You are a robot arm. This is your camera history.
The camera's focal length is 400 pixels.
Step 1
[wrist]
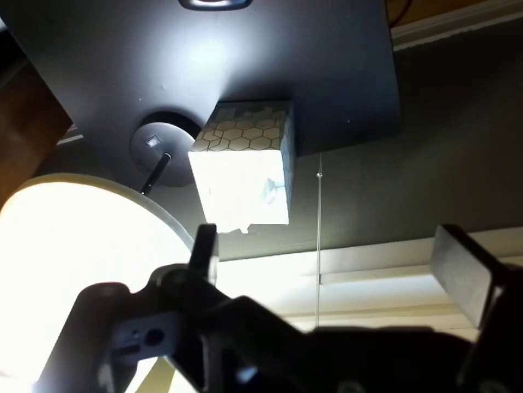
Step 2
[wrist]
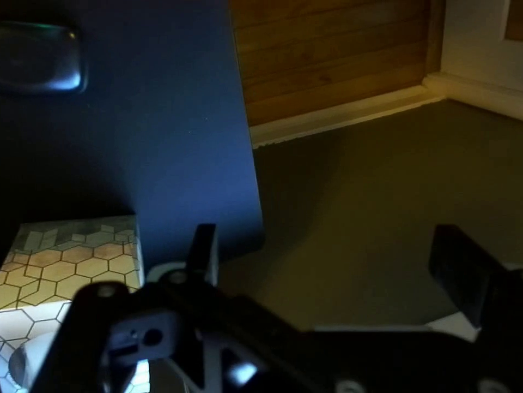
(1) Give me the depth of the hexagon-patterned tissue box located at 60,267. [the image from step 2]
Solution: roughly 317 mm
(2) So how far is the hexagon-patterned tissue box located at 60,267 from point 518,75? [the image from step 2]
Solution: roughly 1088 mm
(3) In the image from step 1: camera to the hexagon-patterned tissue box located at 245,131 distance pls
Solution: roughly 485 mm
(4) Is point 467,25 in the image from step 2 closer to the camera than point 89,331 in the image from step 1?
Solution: no
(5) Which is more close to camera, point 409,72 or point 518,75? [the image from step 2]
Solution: point 518,75
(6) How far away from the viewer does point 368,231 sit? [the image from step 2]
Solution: roughly 690 mm
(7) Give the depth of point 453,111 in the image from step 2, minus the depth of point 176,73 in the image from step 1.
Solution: 592 mm
